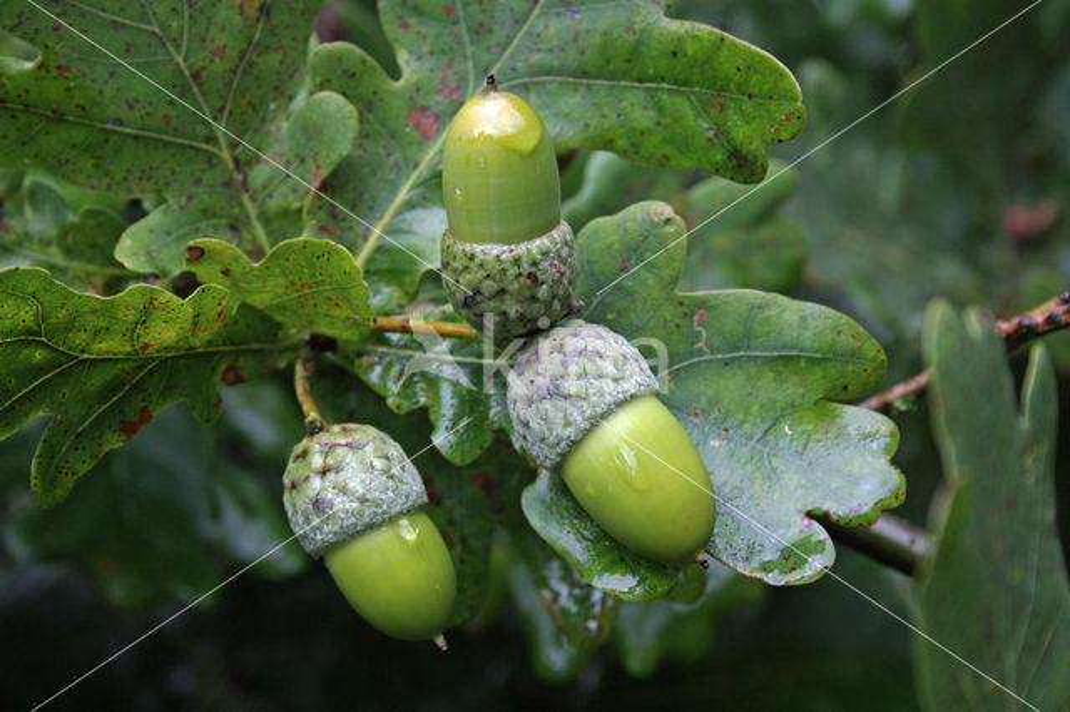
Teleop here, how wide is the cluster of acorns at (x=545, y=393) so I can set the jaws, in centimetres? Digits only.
4.8
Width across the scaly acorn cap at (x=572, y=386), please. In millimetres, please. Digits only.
18
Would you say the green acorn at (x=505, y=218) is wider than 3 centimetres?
nope
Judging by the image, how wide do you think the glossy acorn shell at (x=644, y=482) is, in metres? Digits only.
0.015
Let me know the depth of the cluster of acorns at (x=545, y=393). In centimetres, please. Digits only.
17.6
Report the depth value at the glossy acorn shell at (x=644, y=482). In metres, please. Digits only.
0.169
